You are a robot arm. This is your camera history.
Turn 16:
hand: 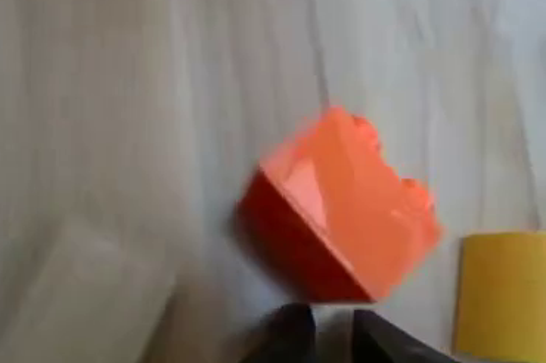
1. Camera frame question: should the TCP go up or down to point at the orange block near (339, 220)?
up
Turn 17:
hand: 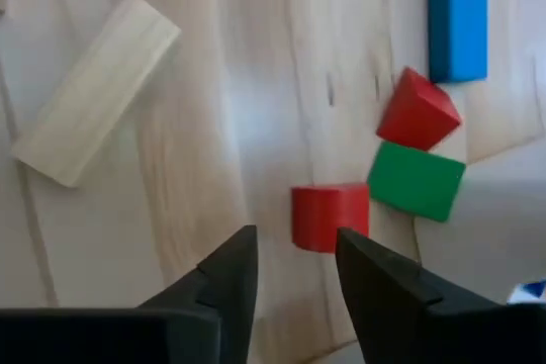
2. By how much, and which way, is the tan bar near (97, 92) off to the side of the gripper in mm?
75 mm to the left
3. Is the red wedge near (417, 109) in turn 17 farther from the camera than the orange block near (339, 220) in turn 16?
yes
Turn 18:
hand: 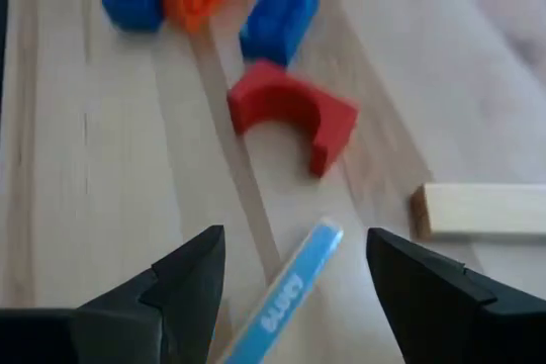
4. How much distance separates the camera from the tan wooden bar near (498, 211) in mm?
140 mm
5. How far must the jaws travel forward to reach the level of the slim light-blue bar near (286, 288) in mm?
6 mm
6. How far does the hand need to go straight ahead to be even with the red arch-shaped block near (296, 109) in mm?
78 mm
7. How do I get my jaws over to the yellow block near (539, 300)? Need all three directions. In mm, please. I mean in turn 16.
44 mm to the right; 8 mm up; 3 mm back
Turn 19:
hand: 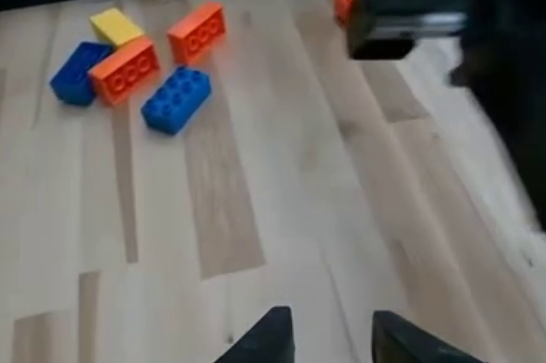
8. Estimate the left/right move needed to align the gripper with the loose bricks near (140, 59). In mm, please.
150 mm to the left
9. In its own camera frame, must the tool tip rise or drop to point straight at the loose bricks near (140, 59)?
up
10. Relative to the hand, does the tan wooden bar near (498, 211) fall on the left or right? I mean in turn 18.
right
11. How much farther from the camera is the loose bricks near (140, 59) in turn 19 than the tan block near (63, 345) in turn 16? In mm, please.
345 mm
